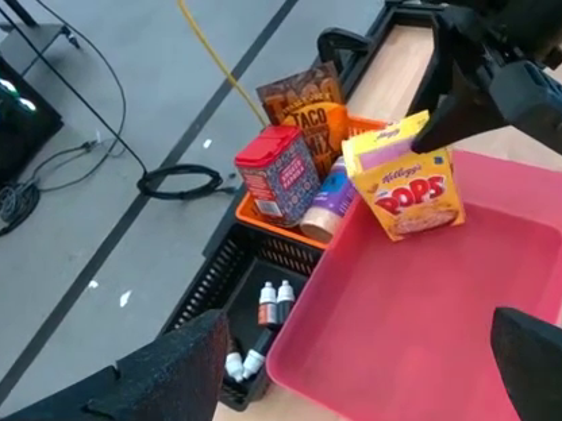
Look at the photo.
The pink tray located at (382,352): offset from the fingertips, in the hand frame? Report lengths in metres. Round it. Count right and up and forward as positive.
[0.05, -0.17, 0.24]
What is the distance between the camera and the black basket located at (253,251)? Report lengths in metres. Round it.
0.46
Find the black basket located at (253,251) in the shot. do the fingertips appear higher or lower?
lower
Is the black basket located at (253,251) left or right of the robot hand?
left
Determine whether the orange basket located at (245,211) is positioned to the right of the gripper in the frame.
nope
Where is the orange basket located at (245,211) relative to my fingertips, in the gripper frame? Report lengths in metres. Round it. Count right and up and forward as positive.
[-0.08, -0.06, 0.33]
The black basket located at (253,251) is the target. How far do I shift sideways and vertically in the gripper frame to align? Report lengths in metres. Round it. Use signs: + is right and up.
[-0.08, -0.11]
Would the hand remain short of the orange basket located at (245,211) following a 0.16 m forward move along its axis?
yep
